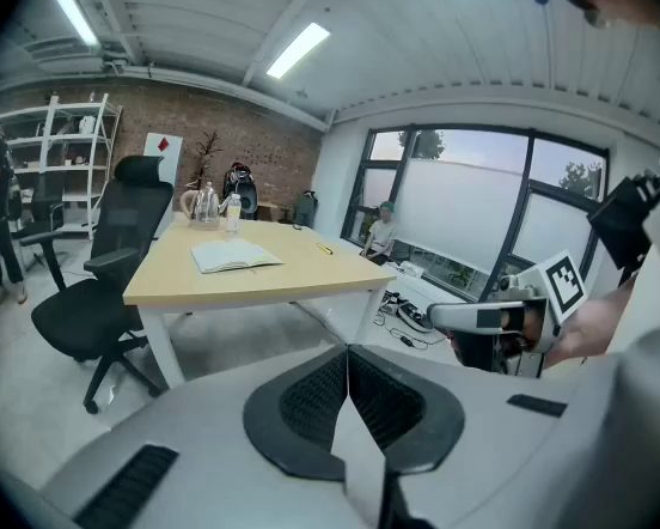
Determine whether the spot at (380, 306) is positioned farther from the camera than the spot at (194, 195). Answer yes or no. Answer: Yes.
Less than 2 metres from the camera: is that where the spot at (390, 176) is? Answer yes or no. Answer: No.
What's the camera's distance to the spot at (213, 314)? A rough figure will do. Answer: About 1.3 metres from the camera.
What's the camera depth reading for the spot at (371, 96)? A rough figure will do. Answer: Roughly 2.3 metres from the viewpoint.
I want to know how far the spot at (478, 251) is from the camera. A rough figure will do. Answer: Its depth is about 1.7 metres.
